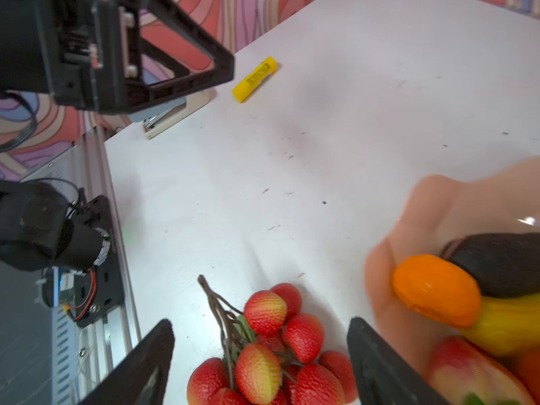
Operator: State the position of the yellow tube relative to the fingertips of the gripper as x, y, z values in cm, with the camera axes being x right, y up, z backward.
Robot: (-0.5, 26.2, -32.3)
